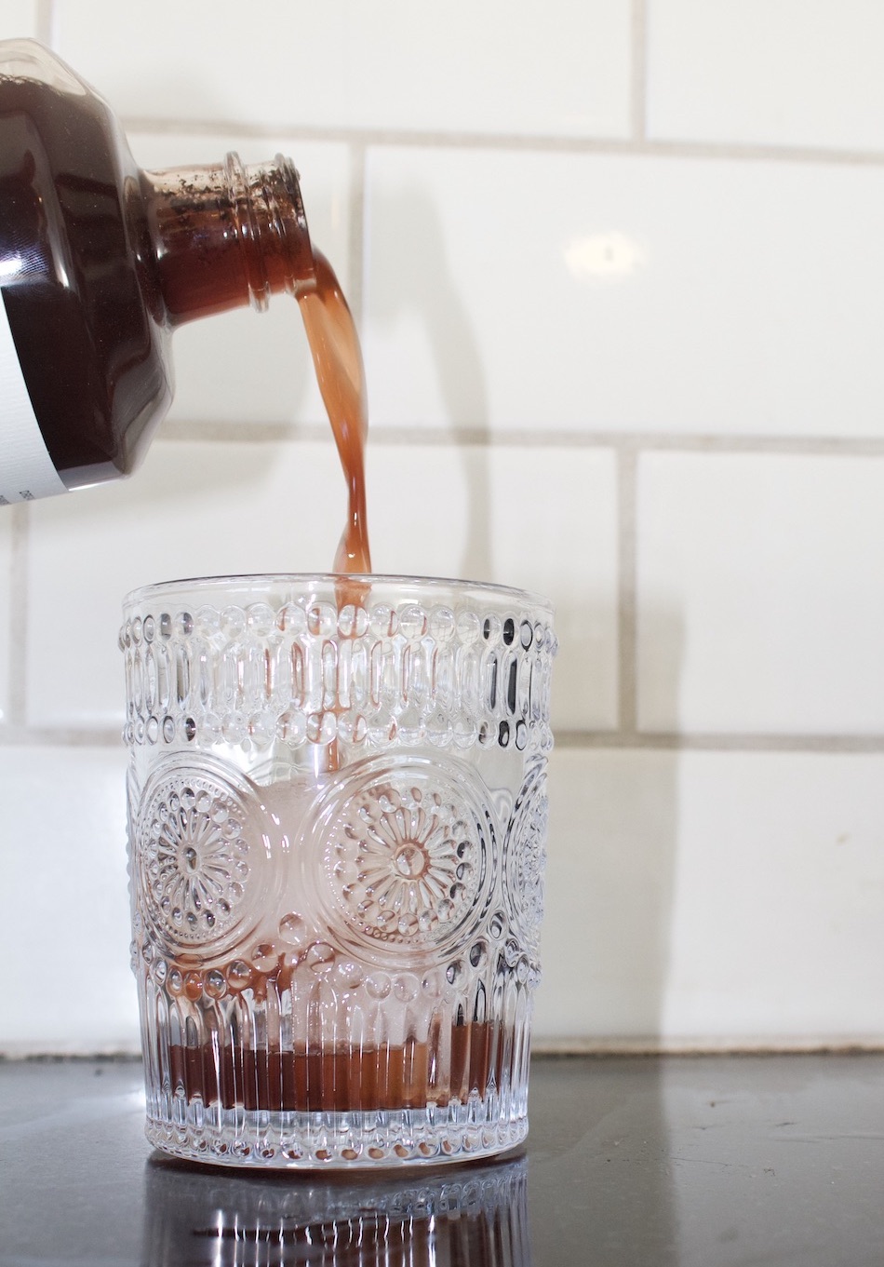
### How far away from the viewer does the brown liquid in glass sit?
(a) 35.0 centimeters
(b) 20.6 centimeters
a

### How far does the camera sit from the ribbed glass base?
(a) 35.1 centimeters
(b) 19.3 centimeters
a

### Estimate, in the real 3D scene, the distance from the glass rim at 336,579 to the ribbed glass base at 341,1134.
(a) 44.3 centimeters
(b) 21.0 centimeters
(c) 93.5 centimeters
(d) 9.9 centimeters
d

